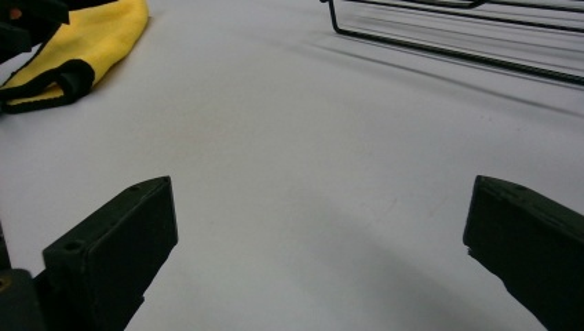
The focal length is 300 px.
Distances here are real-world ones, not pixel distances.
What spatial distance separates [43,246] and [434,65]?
309 millimetres

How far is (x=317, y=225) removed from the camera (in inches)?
6.47

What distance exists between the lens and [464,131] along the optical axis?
0.18 m

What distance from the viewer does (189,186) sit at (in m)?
0.21

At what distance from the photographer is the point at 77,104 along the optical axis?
33.1 cm

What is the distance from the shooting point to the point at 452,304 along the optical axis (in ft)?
0.41

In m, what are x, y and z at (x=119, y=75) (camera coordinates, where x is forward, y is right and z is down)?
(0.350, -0.203, -0.106)

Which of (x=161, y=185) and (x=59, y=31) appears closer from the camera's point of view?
(x=161, y=185)

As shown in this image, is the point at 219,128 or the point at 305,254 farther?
the point at 219,128

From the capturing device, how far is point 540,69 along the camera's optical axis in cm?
19.1

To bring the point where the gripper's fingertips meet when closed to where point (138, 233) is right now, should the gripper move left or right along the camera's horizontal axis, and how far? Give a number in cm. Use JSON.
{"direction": "left", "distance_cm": 4.5}

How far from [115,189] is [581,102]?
0.31 meters

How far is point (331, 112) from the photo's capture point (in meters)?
0.22

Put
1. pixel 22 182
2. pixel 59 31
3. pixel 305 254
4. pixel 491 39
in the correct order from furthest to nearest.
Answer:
pixel 59 31
pixel 22 182
pixel 491 39
pixel 305 254

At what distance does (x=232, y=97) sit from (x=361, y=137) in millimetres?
125

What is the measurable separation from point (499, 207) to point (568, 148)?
0.397 feet

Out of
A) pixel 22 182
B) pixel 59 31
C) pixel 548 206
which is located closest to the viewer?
pixel 548 206

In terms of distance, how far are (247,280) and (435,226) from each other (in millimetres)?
99

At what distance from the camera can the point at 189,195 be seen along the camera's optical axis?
20.3cm

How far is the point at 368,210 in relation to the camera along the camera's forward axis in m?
0.16

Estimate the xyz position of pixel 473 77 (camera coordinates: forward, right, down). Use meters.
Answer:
(0.203, 0.124, -0.059)

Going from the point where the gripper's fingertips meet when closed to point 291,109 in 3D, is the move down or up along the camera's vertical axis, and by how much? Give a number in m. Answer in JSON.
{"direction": "up", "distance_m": 0.049}

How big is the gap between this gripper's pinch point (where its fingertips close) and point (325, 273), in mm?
59

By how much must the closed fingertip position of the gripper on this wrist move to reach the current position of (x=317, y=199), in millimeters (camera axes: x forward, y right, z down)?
(62, 6, 13)

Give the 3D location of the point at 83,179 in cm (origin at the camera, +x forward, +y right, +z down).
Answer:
(24.3, -17.0, 1.2)

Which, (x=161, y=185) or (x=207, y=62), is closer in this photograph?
(x=161, y=185)

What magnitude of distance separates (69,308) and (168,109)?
9.54 inches
